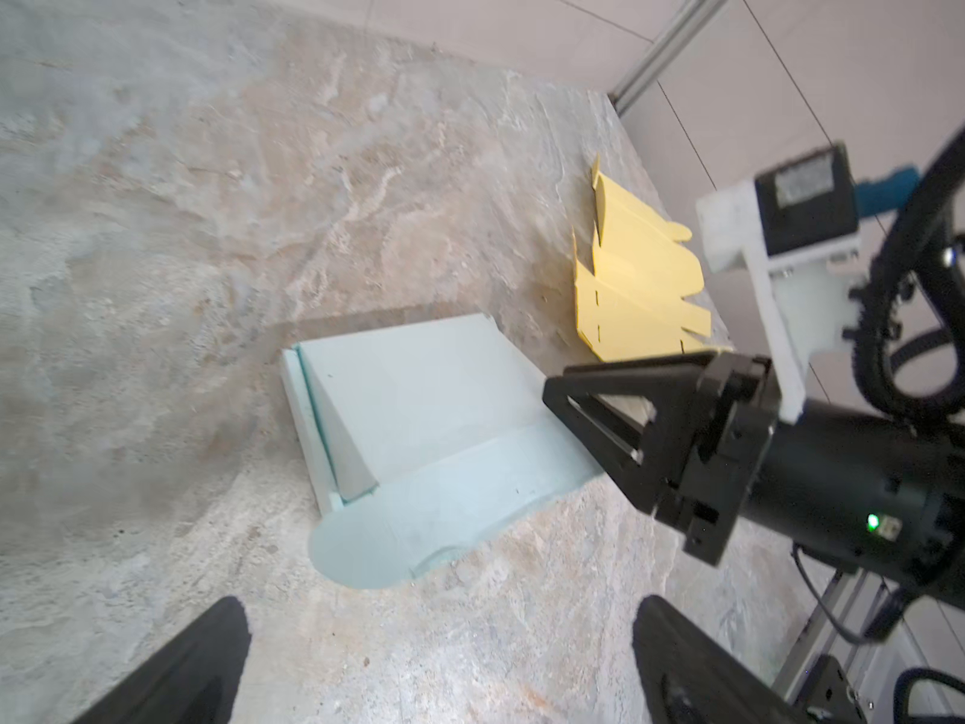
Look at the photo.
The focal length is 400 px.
Question: Figure out the distance from the fingertips to the box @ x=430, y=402. Give it in mm.
Answer: Approx. 136 millimeters.

